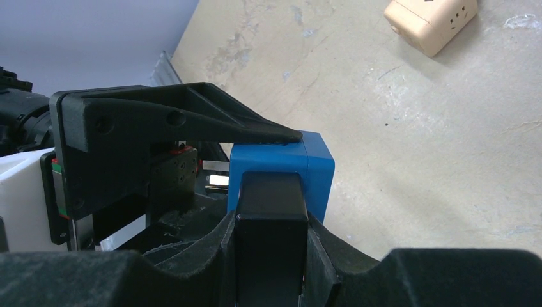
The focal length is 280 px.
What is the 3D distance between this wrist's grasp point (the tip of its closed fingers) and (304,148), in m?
0.042

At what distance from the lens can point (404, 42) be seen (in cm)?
31.9

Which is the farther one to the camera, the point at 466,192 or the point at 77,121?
the point at 466,192

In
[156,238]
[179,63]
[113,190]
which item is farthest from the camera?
[179,63]

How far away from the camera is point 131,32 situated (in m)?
0.618

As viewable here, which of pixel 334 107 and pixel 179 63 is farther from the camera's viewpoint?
pixel 179 63

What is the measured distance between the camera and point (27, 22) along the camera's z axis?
20.29 inches

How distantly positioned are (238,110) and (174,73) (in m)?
0.534

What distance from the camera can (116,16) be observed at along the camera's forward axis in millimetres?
580

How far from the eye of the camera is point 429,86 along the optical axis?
0.299 meters

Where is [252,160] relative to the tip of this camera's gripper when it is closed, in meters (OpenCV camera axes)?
(-0.011, -0.025, 0.003)

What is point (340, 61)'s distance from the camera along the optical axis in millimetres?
371

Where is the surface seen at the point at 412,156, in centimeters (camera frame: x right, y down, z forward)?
(15.1, -0.1, 30.6)

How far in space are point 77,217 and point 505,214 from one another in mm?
329

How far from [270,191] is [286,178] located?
0.058 feet

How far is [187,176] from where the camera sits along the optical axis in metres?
0.208

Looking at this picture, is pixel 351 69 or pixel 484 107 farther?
pixel 351 69

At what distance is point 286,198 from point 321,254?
1.95 inches

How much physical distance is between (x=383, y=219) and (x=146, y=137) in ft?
0.917

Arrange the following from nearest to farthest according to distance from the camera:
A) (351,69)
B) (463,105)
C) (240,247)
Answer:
(240,247) < (463,105) < (351,69)

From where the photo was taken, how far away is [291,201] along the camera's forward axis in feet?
0.405

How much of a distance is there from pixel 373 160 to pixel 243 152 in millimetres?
226

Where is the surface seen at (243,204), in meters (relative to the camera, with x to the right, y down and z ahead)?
(-0.014, 0.020, 0.120)

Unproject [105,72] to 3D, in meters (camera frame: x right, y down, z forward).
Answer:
(-0.406, -0.201, 0.652)

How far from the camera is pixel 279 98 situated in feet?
1.437

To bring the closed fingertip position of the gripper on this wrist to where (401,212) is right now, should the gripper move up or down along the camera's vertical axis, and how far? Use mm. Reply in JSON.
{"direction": "down", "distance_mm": 35}

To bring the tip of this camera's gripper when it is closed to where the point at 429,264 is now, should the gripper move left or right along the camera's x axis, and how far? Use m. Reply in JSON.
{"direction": "right", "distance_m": 0.021}
